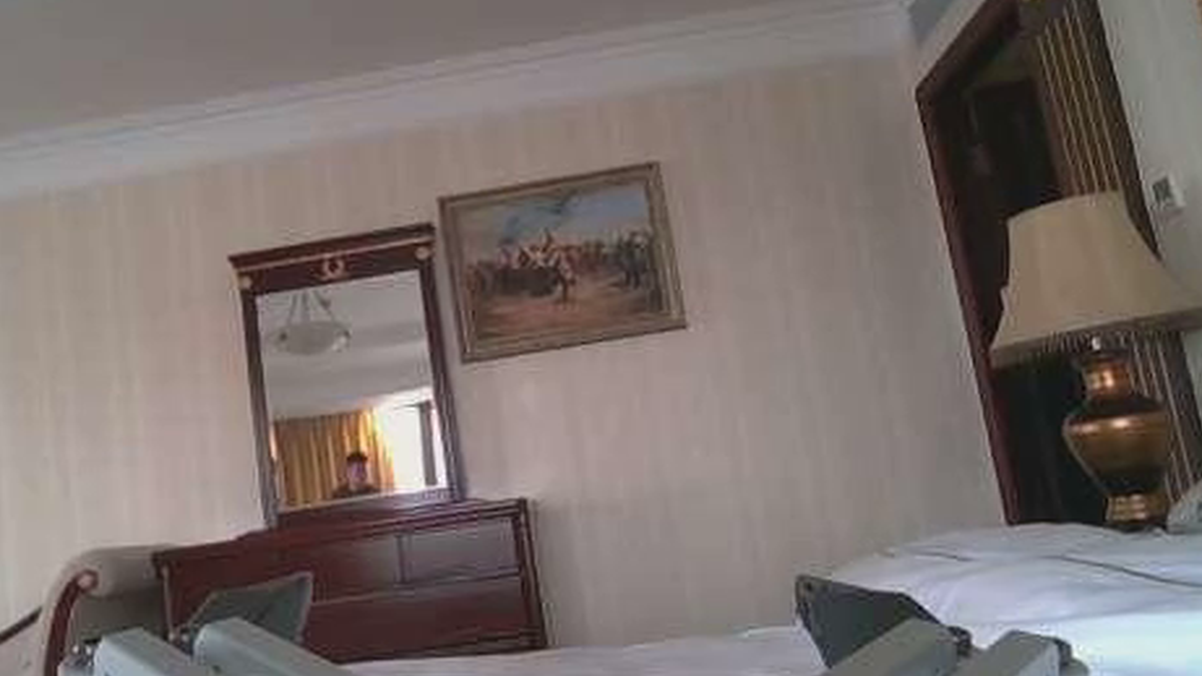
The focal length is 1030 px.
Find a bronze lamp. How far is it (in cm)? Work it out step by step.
Location: (1088, 285)
Endpoints: (1013, 217), (1171, 437)
Span in pixels = sqrt((1171 - 1013)^2 + (437 - 217)^2) = 271 px
Actual span ≈ 55.5 cm
Depth = focal length * actual span / span in pixels = 1030 * 55.5 / 271 = 210.9 cm
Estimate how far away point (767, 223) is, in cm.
348.9
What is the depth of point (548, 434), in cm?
344.1
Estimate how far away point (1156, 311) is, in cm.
202.4
